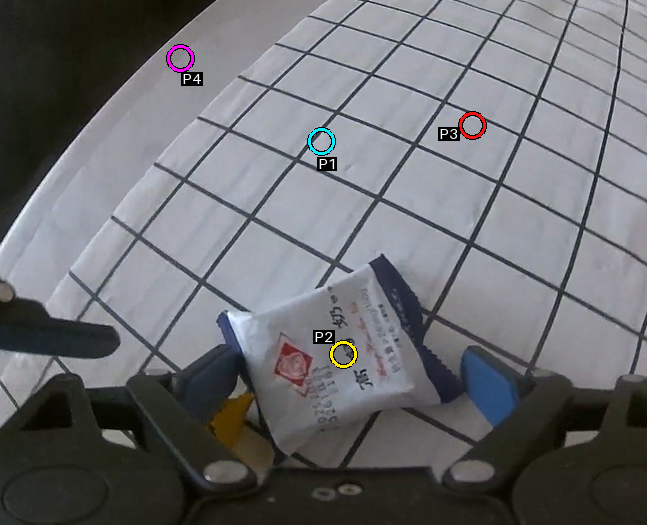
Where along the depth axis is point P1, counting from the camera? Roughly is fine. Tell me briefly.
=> I'd say 8 inches.
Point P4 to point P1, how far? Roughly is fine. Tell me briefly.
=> My estimate is 6 inches.
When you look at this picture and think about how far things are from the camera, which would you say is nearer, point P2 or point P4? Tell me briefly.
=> That's point P2.
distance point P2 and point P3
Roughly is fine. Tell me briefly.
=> The distance is about 6 inches.
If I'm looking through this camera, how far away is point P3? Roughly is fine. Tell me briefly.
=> Its depth is about 8 inches.
